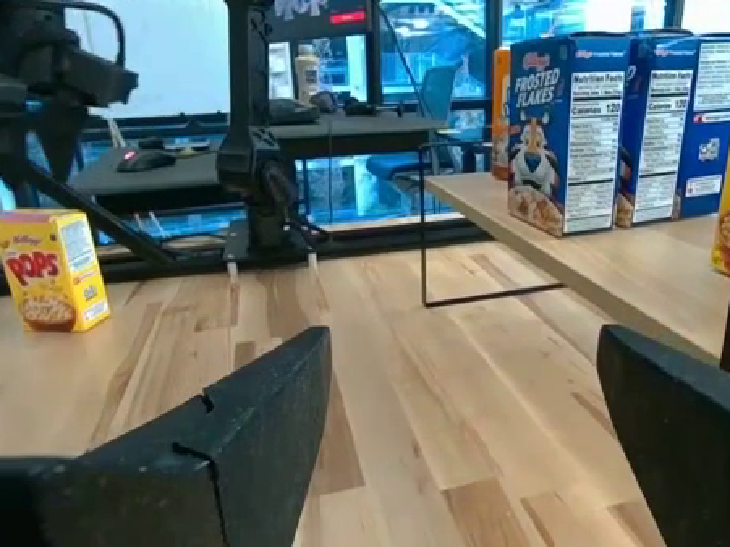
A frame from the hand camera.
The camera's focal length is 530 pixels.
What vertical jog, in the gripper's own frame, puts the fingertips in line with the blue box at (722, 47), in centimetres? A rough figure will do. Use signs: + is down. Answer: -6
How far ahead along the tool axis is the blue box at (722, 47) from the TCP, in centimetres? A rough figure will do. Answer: 26
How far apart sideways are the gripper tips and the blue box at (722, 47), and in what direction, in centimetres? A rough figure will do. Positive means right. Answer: 18
